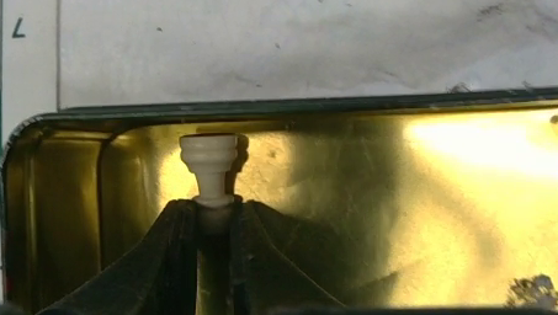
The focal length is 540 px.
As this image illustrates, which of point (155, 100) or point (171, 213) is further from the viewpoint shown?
point (155, 100)

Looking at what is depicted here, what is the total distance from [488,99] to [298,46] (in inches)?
2.53

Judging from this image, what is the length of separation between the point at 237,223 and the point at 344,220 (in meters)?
0.040

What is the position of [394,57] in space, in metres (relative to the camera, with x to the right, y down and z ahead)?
(0.032, -0.028, 0.152)

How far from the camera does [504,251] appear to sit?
0.147 meters

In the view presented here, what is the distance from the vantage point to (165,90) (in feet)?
0.523

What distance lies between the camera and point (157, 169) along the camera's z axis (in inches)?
6.24

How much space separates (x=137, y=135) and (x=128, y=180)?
0.014 m

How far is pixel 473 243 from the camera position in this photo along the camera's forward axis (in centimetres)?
14.8

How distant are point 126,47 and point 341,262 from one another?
0.091 meters

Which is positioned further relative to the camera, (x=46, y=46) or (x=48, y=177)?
(x=46, y=46)

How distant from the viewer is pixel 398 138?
149 mm

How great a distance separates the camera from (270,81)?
0.156m

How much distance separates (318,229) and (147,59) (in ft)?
0.236

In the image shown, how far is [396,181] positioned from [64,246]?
0.089m

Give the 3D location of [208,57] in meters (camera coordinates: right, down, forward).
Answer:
(-0.021, -0.030, 0.158)

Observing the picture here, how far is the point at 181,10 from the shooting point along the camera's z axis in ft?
0.520

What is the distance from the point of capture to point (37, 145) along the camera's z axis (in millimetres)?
116

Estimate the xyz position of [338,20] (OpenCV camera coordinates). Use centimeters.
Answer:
(1.6, -3.9, 15.3)

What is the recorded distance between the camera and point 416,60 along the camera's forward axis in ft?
0.496
